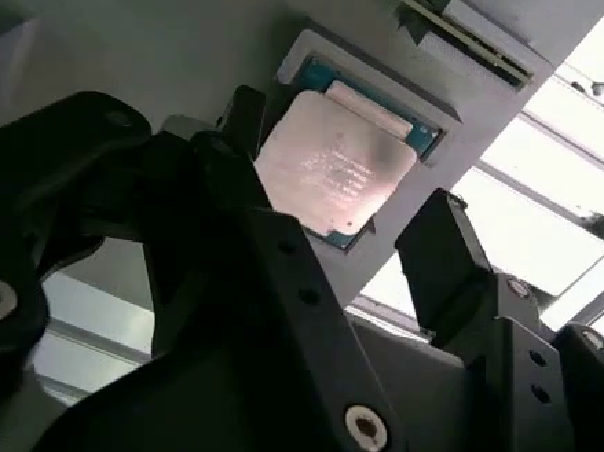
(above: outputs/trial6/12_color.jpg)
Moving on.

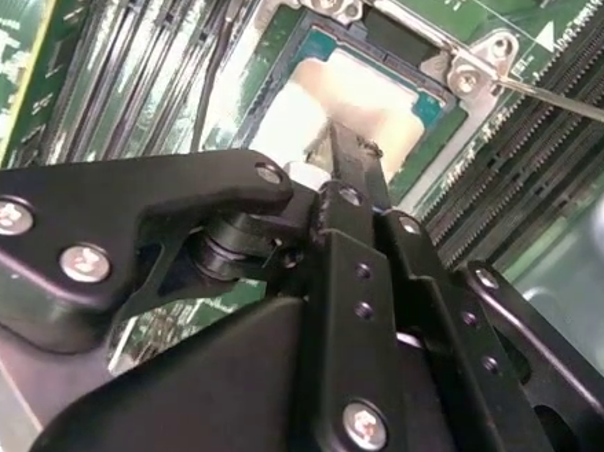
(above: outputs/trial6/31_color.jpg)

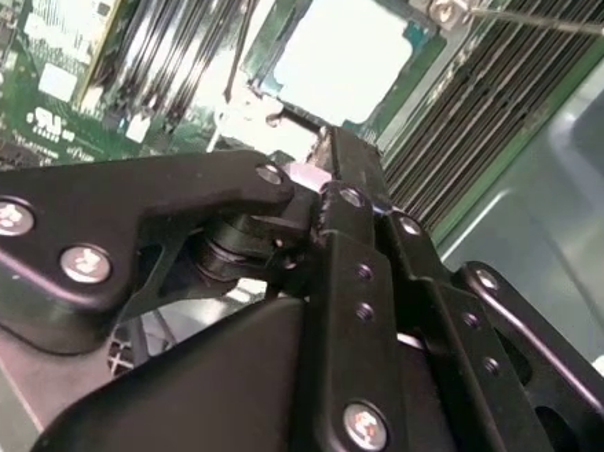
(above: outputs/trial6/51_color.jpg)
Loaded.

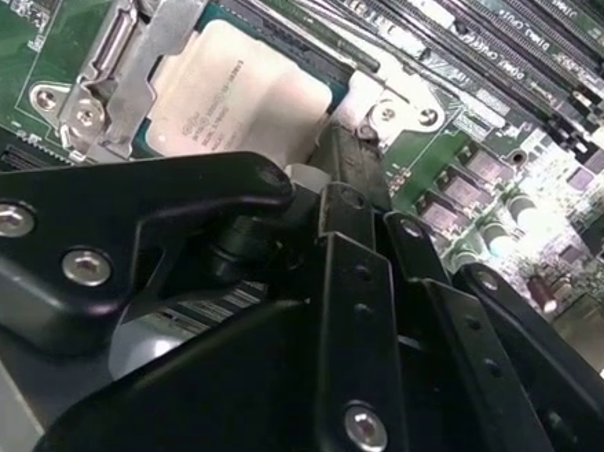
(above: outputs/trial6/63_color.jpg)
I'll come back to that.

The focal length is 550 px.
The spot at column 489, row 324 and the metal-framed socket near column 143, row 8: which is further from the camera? The metal-framed socket near column 143, row 8.
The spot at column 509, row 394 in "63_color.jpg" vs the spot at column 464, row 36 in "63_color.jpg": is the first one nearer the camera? Yep.
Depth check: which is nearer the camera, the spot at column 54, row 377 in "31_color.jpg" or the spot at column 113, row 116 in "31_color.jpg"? The spot at column 54, row 377 in "31_color.jpg".
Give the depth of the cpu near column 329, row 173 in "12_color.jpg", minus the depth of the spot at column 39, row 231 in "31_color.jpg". 0.100 metres.
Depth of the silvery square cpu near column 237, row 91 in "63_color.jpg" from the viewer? 0.145 metres.
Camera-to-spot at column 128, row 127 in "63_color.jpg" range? 0.152 metres.
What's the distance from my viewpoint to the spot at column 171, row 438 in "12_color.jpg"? 0.062 metres.
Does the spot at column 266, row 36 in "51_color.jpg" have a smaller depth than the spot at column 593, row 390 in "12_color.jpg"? Nope.
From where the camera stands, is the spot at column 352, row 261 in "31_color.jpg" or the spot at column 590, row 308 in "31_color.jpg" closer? The spot at column 352, row 261 in "31_color.jpg".
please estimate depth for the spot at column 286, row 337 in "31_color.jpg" 0.081 metres.
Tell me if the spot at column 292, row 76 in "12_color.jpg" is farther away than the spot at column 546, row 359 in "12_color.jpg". Yep.
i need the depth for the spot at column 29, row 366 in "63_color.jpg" 0.067 metres.
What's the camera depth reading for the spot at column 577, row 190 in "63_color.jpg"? 0.172 metres.
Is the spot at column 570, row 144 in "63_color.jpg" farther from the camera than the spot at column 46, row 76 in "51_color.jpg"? Nope.
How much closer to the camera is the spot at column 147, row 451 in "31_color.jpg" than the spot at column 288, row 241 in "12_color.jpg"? 0.031 metres.
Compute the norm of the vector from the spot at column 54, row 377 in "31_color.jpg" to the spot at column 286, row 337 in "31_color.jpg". 0.031 metres.
